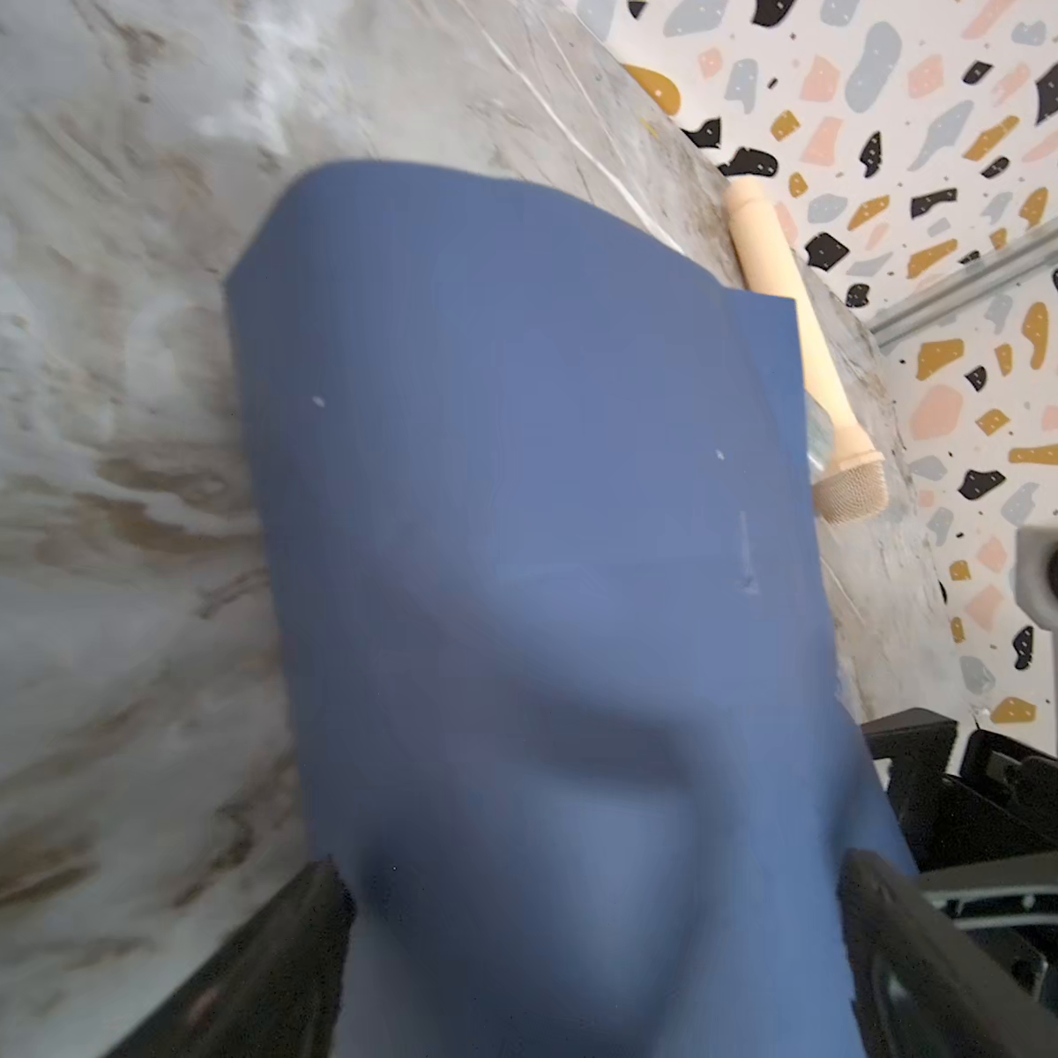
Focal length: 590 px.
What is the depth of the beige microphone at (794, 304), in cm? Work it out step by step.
Physical size ≈ 23.2 cm
Opposite edges: (755, 177), (861, 517)
Apparent size = √((861 − 755)² + (517 − 177)²) = 356 px
Depth = focal length × physical size / apparent size = 590 × 23.2 / 356 = 38.4 cm
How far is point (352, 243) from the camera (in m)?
0.110
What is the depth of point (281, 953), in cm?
7.5
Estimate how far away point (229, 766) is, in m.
0.126
